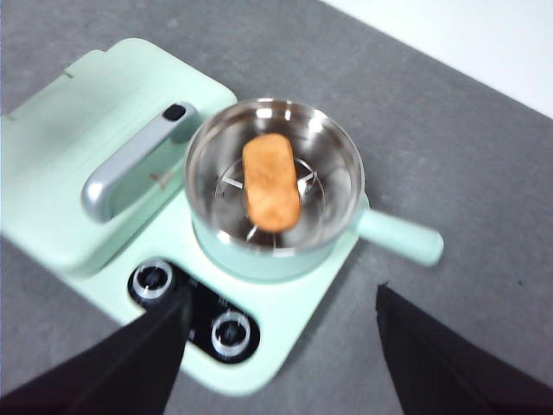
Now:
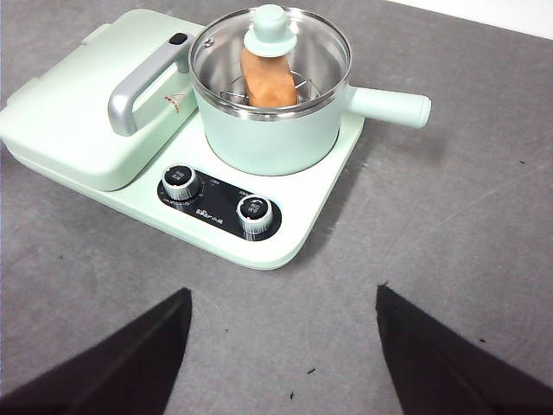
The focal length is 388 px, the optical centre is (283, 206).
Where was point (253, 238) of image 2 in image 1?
[226, 359]
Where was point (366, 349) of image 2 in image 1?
out of view
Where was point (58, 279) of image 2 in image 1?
[10, 356]
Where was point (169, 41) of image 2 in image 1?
[163, 115]
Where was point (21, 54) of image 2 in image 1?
[0, 50]
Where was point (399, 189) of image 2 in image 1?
hidden
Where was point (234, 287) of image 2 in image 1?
[198, 395]
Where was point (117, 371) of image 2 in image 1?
on the gripper
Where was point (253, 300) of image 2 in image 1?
[216, 414]
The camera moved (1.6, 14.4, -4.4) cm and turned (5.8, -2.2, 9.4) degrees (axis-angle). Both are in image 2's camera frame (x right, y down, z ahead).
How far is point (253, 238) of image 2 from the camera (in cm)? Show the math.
In image 1: (226, 359)
Lens distortion: small
Corrected for the turn = (226, 359) rotated by (-5.8, 2.2, -9.4) degrees = (269, 412)
Parallax in y = 412 - 238 = 174 px
Pixels from centre = 412 - 206 = 206 px
Depth = (focal length * move down - pixels from centre * move ahead) / parallax = (388 * 14.4 - 206 * (-4.4)) / 174 = (5587.2 - (-906.4)) / 174 = 6493.6 / 174 = 37.3 cm
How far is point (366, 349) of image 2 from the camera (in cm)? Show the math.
In image 1: out of view, so can't triangulate
Depth by eye ≈ 36.5 cm
